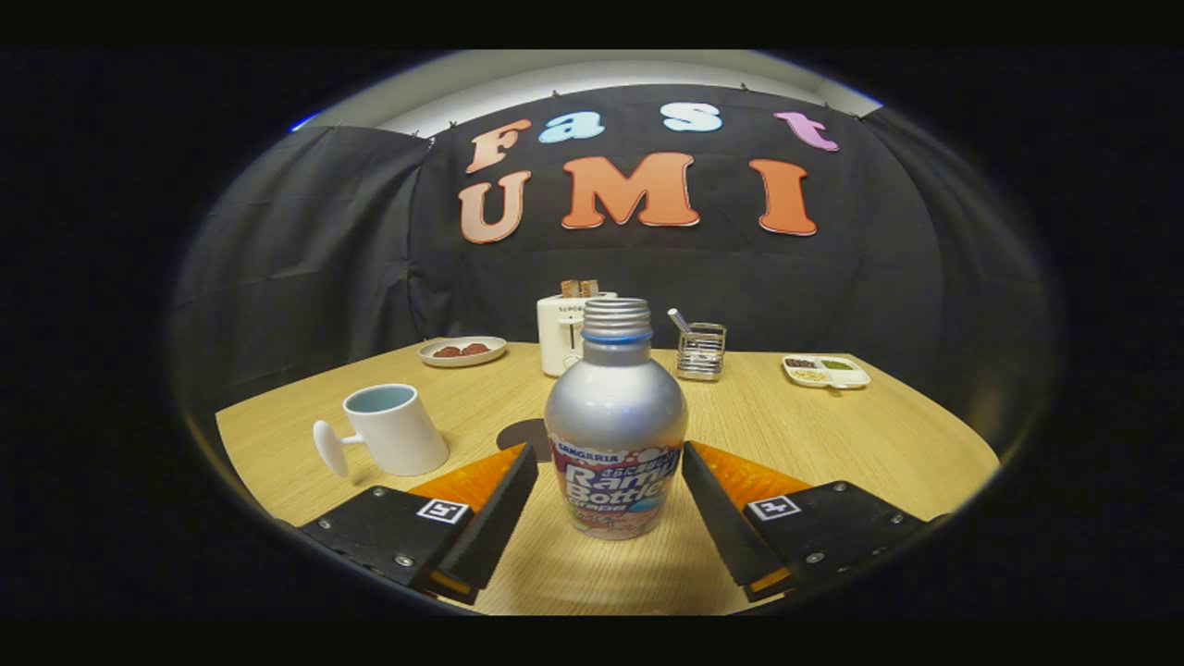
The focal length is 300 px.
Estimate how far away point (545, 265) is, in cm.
75.4
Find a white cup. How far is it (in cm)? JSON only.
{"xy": [392, 424], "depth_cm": 19.1}
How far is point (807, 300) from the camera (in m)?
0.605
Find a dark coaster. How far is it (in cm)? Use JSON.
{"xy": [528, 431], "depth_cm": 31.9}
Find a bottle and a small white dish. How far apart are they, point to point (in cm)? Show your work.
Bottle: at (614, 417), depth ~ 11.5 cm
Small white dish: at (446, 362), depth ~ 52.8 cm
Difference across the image ~ 30.3 cm
Depth difference = 52.8 - 11.5 = 41.3 cm
Straight-line distance = sqrt(difference across the image**2 + depth difference**2) = sqrt(30.3**2 + 41.3**2) = 51.2 cm
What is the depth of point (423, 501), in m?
0.073
